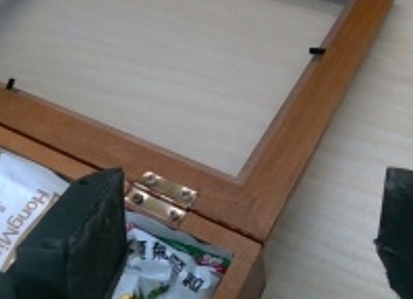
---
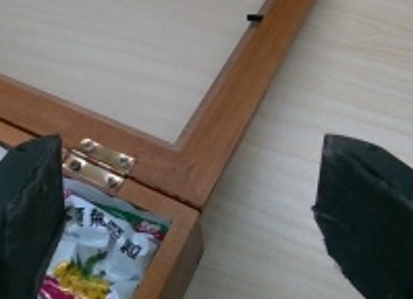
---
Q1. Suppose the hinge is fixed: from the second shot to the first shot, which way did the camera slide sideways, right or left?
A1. Left.

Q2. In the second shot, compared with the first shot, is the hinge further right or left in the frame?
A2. Left.

